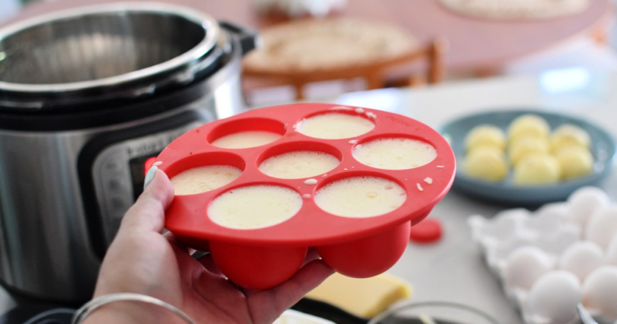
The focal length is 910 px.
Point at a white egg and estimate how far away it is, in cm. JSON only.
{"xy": [525, 267], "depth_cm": 80.4}
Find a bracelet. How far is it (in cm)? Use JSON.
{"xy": [125, 297], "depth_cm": 59.5}
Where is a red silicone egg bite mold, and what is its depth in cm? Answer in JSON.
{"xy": [310, 220], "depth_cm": 59.9}
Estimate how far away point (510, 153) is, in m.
1.027
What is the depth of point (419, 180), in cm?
62.9
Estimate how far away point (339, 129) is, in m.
0.721
